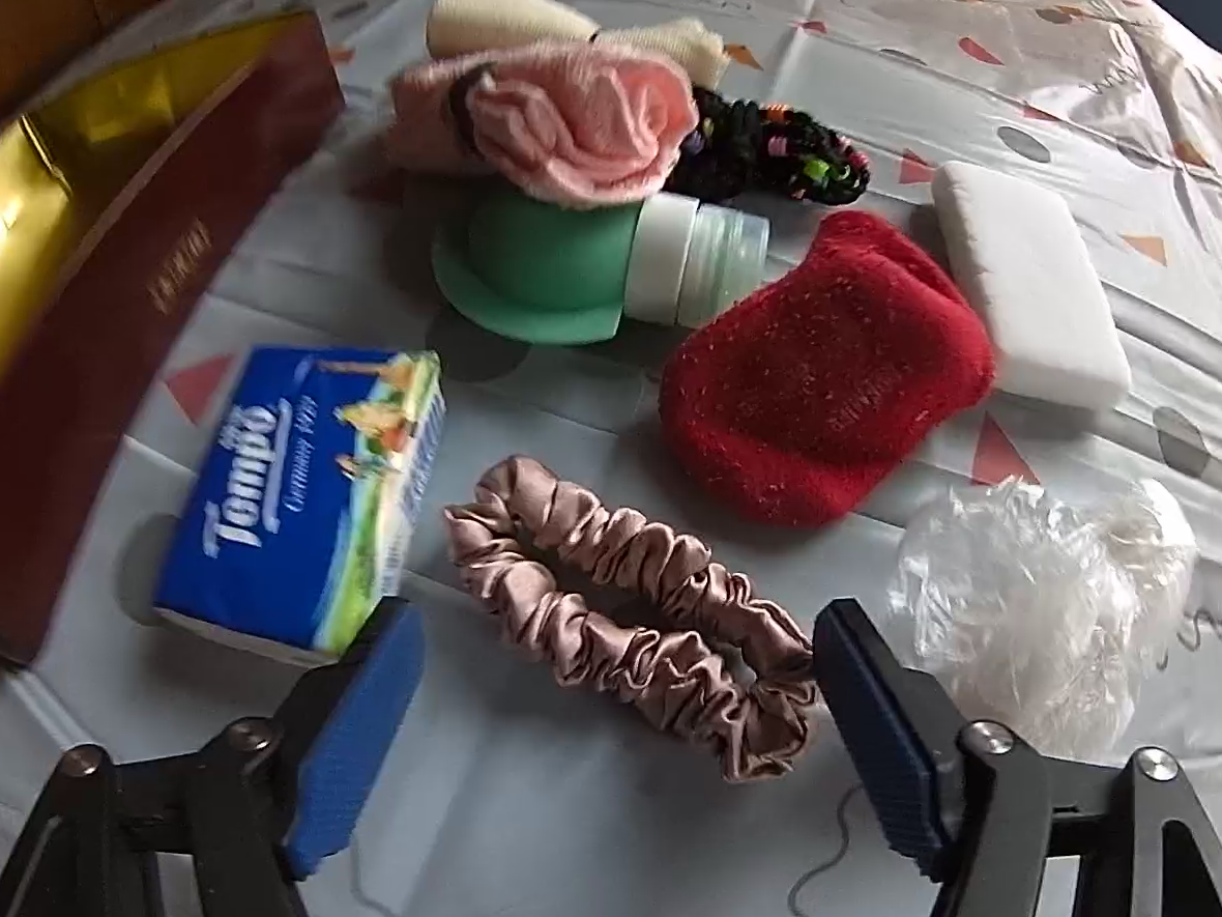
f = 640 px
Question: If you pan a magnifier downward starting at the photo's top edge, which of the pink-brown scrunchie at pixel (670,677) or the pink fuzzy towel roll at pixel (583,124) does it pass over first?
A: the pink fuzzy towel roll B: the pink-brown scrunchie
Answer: A: the pink fuzzy towel roll

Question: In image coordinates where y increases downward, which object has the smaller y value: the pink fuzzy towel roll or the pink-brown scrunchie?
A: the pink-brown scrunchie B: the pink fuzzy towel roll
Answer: B: the pink fuzzy towel roll

